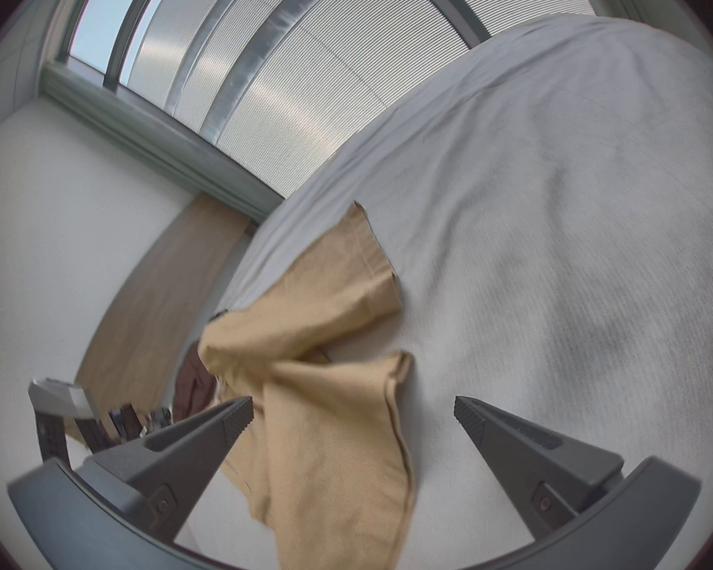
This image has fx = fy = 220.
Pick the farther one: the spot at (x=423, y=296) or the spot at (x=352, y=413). the spot at (x=423, y=296)
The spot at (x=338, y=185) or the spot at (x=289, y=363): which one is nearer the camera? the spot at (x=289, y=363)
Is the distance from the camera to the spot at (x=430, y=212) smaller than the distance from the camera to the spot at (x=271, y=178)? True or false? true
